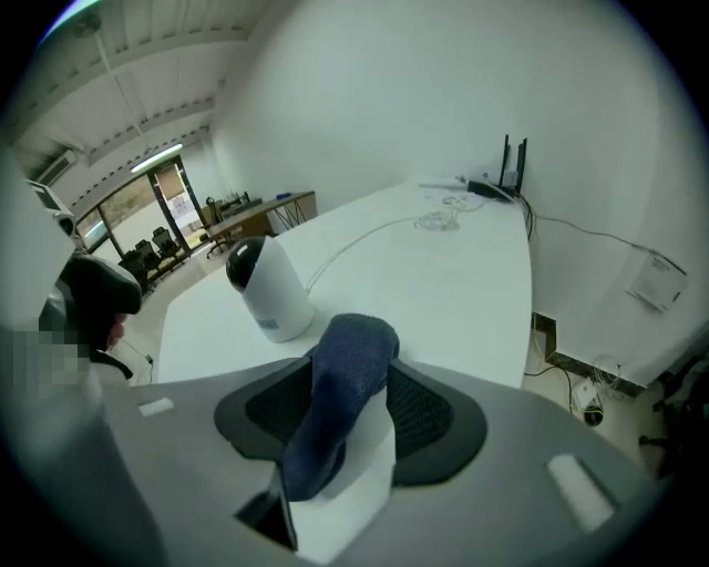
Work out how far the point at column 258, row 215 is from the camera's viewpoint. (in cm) 116.9 cm
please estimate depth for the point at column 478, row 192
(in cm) 47.6 cm
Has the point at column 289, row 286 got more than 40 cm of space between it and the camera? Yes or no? No
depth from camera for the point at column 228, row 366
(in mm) 155 mm
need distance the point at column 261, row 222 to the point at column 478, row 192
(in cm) 262.4 cm
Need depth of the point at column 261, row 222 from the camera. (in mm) 2283 mm
